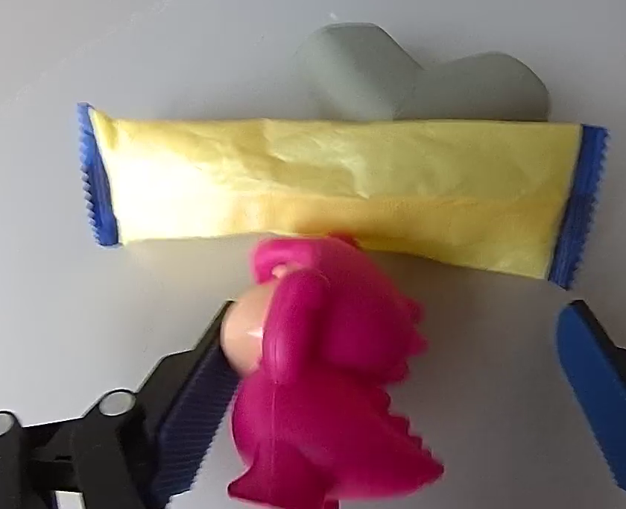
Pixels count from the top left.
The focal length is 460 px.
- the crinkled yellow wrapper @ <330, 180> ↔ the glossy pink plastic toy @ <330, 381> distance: 1.9 in
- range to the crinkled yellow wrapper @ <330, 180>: 4.2 in
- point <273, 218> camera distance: 4.6 in
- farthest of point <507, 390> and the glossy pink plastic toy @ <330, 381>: point <507, 390>
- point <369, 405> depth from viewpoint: 3.2 in
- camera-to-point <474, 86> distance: 4.7 in
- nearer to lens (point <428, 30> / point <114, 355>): point <114, 355>
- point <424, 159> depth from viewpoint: 4.0 in
